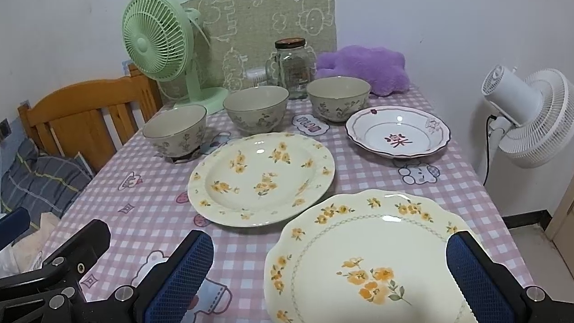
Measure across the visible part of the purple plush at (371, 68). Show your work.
Physical size ≈ 23.3 cm
Opposite edges: (320, 53), (409, 80)
Size in pixels = √((409 − 320)² + (80 − 53)²) = 93 px
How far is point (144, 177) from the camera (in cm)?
42.7
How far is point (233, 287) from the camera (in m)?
0.257
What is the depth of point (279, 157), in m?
0.437
